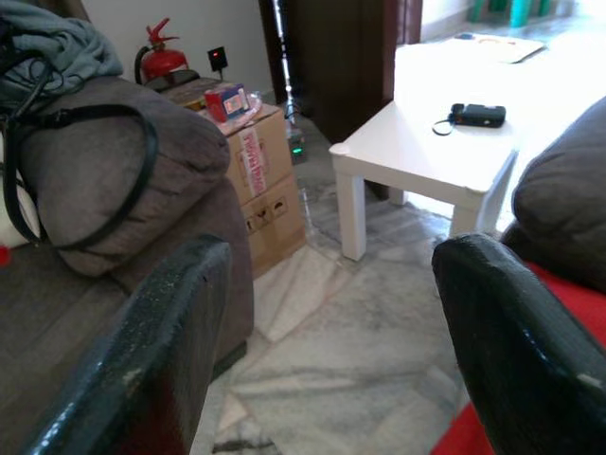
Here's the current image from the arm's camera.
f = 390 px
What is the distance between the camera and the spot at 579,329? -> Approx. 6.1cm.
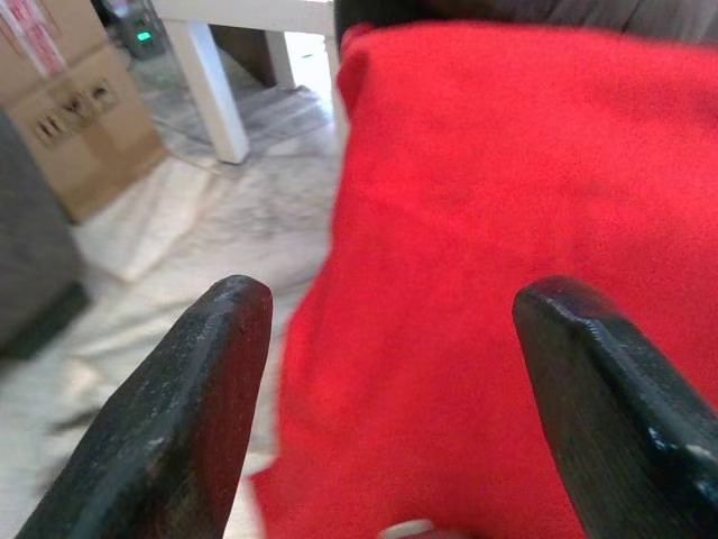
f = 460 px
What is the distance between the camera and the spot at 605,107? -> Approx. 23.8cm.
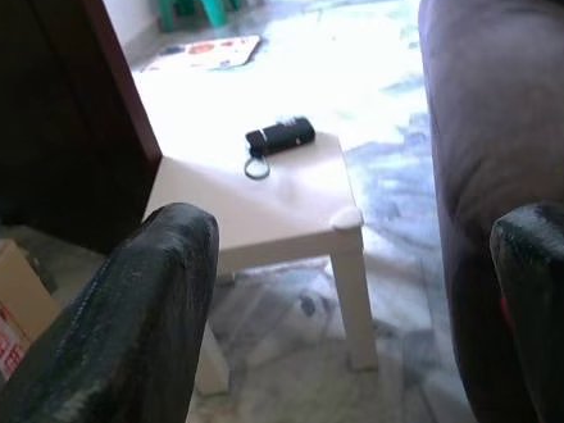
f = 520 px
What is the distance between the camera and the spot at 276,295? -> Approx. 112.2cm.
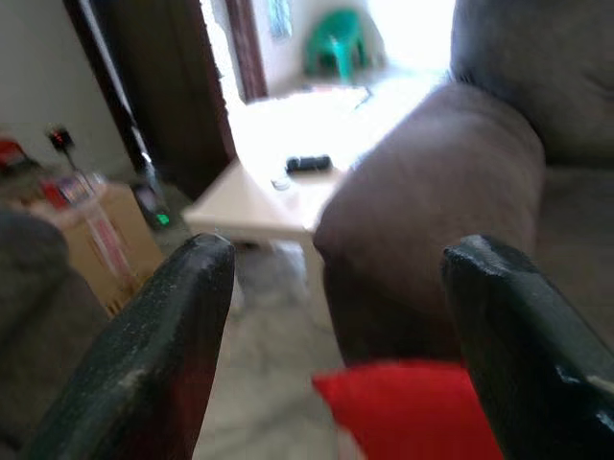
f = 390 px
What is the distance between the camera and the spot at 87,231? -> Approx. 86.1cm.
